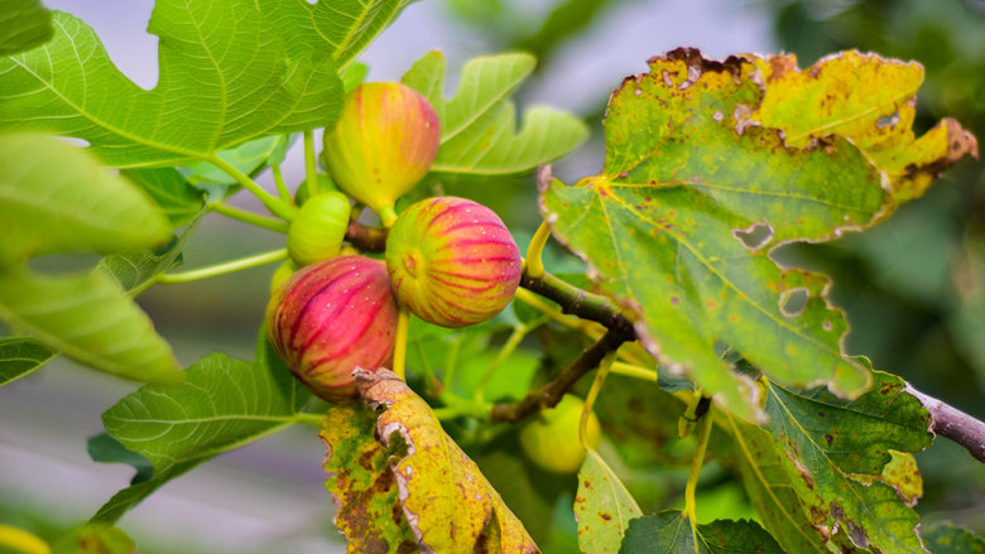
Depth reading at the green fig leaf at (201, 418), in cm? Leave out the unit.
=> 40
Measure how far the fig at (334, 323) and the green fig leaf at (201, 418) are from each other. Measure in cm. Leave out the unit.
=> 8
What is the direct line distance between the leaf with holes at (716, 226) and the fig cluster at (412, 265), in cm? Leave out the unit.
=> 9
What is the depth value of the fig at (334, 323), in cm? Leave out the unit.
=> 35
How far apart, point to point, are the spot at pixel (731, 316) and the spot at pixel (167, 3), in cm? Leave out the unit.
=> 19
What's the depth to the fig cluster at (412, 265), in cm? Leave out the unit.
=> 34
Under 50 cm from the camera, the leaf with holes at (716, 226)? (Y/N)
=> Y.
